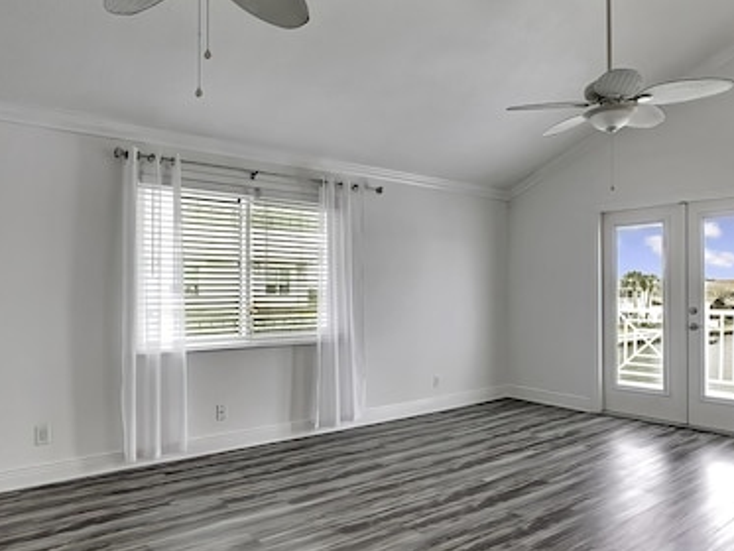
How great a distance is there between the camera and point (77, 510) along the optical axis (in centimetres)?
332

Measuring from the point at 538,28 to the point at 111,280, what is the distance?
3.61 metres

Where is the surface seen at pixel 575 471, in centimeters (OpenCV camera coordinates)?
(150, 141, 409)

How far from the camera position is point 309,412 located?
514cm

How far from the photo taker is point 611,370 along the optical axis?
6.02 metres

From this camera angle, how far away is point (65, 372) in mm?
3908

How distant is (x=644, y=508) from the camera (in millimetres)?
3395

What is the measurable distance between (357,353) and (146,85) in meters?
2.88

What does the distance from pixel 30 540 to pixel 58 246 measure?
1.91m

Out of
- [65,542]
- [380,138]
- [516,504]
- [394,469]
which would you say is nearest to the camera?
[65,542]

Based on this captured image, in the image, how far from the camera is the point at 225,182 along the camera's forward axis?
183 inches

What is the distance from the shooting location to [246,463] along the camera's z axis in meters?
4.28

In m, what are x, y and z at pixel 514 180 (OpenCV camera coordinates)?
(1.70, -1.10, 6.66)

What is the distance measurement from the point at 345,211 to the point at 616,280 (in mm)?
2953

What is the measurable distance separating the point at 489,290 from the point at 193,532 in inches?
179

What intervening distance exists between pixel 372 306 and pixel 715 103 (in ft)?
11.8

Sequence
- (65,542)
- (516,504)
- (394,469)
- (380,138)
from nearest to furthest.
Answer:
1. (65,542)
2. (516,504)
3. (394,469)
4. (380,138)

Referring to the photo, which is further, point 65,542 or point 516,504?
point 516,504

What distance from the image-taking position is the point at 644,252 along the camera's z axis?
5788mm

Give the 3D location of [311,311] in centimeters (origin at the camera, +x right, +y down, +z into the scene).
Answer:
(-50, 34, 518)

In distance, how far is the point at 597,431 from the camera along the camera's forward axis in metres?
5.23

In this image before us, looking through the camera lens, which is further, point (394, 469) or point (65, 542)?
point (394, 469)
